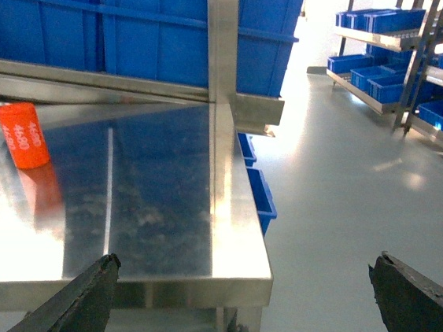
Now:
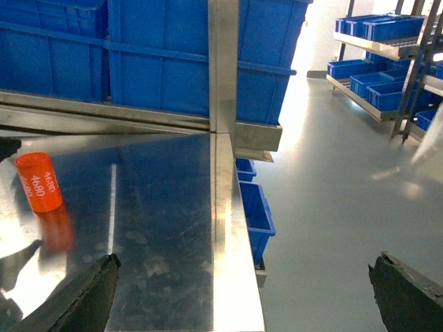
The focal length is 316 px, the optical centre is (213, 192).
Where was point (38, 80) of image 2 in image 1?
[29, 49]
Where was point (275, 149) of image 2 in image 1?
[277, 124]
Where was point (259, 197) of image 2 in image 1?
[259, 181]
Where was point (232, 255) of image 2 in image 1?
[233, 206]
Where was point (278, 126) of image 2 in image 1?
[280, 98]
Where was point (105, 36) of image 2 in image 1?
[99, 0]
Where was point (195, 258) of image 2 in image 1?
[192, 208]
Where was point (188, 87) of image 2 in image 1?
[186, 56]
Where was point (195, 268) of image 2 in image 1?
[192, 218]
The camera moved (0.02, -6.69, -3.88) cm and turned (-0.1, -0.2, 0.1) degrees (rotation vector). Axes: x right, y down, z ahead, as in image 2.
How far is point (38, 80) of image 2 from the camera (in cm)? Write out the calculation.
Same point in image 1: (29, 49)
Lens distortion: small
Corrected for the turn = (29, 49) rotated by (0.1, 0.2, -0.1) degrees = (30, 49)
Shift in y = 49 - 80 = -31 px
Pixels from centre = 49 - 192 = -143 px
Depth = (focal length × move down - pixels from centre × move ahead) / shift = (316 × (-6.69) - (-143) × (-3.88)) / (-31) = (-2114.04 - 554.84) / (-31) = -2668.88 / (-31) = 86.1 cm
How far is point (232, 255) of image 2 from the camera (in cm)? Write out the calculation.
Same point in image 1: (233, 206)
Lens distortion: small
Corrected for the turn = (233, 206) rotated by (0.1, 0.2, -0.1) degrees = (234, 205)
Shift in y = 205 - 255 = -50 px
Pixels from centre = 205 - 192 = 13 px
Depth = (focal length × move down - pixels from centre × move ahead) / shift = (316 × (-6.69) - 13 × (-3.88)) / (-50) = (-2114.04 - (-50.44)) / (-50) = -2063.6 / (-50) = 41.3 cm
